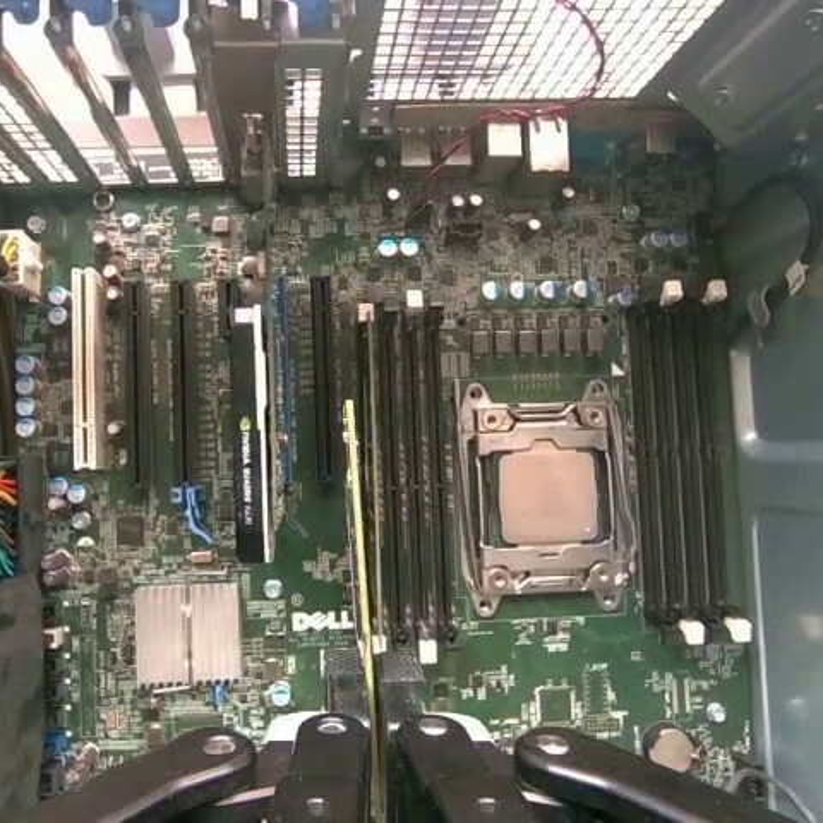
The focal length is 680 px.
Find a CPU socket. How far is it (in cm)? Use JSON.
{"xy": [546, 499], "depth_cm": 29.7}
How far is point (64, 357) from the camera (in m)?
0.297
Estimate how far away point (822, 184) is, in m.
0.254
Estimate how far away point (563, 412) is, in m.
0.301
